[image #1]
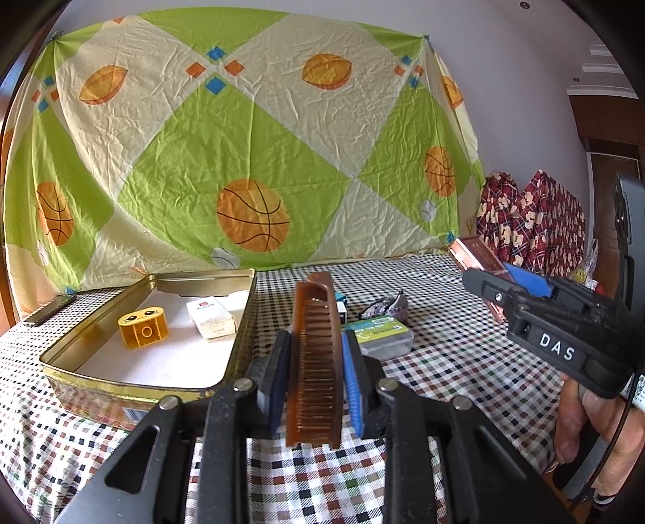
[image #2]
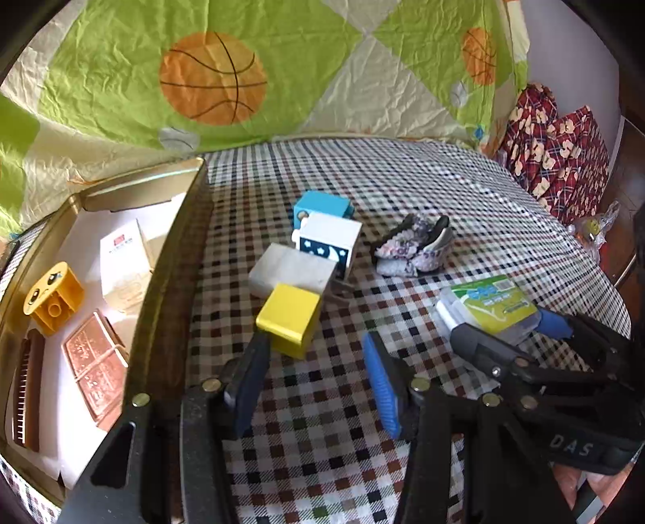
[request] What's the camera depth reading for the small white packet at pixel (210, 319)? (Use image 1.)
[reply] 25.3 cm.
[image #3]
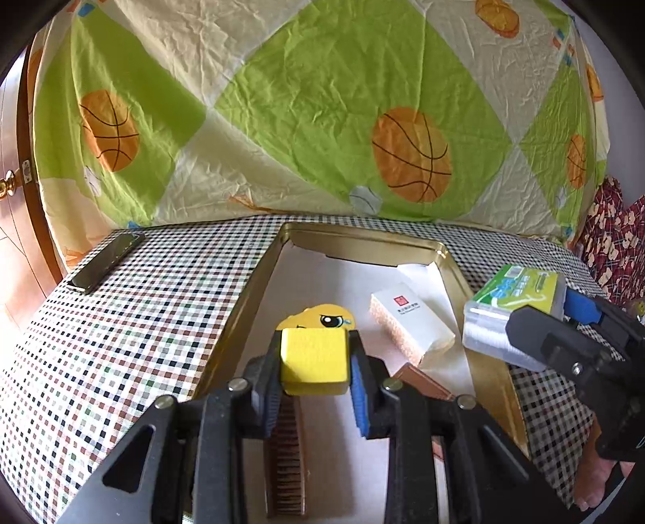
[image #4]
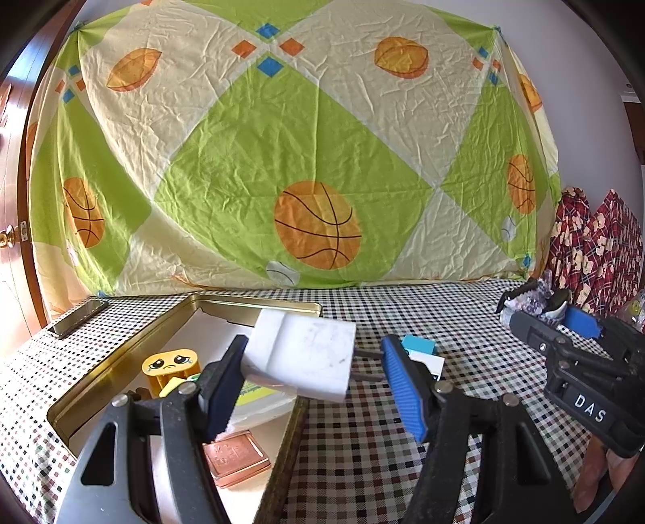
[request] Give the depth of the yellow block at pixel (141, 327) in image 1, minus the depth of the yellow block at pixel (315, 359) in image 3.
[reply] 13.1 cm.
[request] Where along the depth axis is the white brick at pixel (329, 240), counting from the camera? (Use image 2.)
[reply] 15.4 cm.
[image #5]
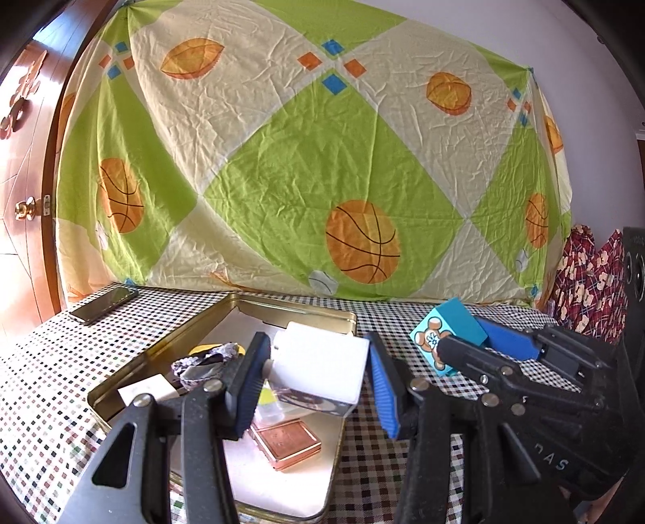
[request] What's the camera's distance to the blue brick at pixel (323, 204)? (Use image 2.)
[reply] 18.3 cm.
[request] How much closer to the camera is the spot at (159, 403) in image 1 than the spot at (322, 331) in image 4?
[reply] 4.5 cm.
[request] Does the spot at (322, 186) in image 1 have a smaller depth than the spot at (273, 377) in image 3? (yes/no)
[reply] No.
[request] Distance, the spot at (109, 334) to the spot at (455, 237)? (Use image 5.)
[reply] 67.3 cm.
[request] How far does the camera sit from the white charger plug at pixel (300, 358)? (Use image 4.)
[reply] 10.0 cm.
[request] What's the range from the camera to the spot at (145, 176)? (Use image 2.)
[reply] 20.2 cm.
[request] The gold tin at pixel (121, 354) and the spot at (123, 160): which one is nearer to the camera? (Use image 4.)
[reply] The gold tin at pixel (121, 354).
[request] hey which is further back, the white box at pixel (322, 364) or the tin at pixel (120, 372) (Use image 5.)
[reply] The tin.
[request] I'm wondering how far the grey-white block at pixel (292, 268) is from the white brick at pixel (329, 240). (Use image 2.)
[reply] 2.9 cm.
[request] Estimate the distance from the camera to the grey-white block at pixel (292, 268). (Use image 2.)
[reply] 14.7 cm.
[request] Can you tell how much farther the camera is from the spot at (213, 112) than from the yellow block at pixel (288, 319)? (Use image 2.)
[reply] 16.2 cm.
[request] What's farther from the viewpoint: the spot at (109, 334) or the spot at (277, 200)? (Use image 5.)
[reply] The spot at (277, 200).
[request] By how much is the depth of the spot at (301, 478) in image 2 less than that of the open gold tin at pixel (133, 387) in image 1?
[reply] 2.1 cm.
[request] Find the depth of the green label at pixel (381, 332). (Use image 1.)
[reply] 23.6 cm.
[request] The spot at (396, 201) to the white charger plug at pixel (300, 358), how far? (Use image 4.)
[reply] 40.1 cm.
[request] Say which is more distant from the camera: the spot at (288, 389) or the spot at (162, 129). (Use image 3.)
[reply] The spot at (162, 129).
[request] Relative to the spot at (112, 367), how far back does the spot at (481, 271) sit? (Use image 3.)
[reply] 15.9 cm.
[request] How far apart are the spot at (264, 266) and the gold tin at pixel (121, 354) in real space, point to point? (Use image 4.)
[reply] 30.2 cm.
